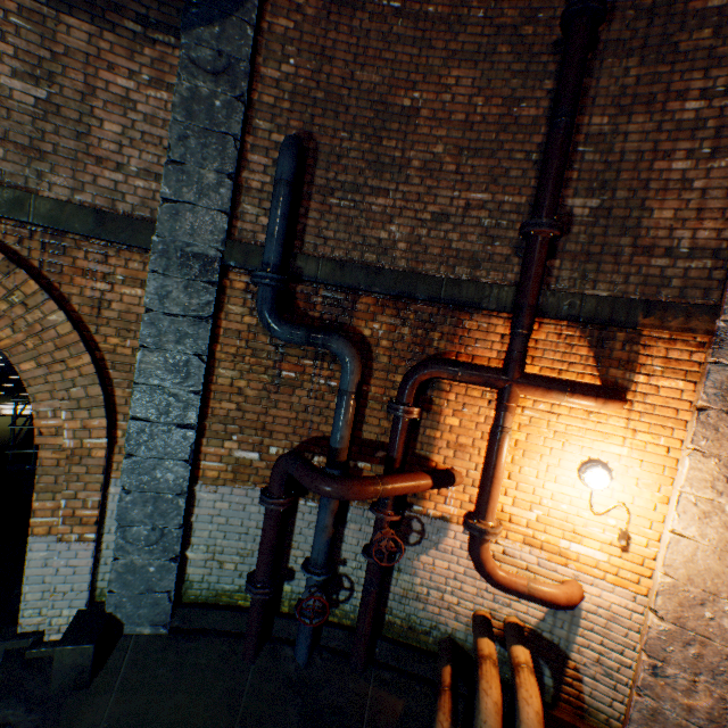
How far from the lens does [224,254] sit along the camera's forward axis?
3.95m

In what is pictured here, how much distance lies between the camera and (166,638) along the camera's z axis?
408 cm

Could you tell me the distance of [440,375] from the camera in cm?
378

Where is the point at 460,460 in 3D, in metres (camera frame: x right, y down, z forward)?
(1.08, 1.08, 4.11)

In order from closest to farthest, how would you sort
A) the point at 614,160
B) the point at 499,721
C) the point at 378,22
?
the point at 499,721
the point at 614,160
the point at 378,22

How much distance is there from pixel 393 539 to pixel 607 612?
7.27 ft

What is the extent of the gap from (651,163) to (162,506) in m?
6.12

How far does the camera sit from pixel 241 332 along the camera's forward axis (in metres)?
4.15

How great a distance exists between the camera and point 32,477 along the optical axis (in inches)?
274

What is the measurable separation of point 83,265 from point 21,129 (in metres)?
1.28

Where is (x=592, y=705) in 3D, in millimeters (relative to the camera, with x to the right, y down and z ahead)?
(2295, 3439, 3662)

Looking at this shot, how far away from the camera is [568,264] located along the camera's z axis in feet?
12.4

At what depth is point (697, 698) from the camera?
10.3 feet

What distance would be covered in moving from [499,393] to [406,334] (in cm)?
119

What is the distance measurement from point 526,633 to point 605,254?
13.3 feet

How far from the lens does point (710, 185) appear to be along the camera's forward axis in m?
3.34

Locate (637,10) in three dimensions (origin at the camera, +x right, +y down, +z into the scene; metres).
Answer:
(2.69, -3.47, 3.58)

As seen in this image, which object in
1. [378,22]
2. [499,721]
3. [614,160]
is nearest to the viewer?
[499,721]

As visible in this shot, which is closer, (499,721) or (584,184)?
(499,721)

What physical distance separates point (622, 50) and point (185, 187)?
181 inches

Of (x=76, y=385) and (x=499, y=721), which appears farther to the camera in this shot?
(x=76, y=385)

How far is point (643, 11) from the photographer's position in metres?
3.56

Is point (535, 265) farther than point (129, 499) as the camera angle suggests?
No
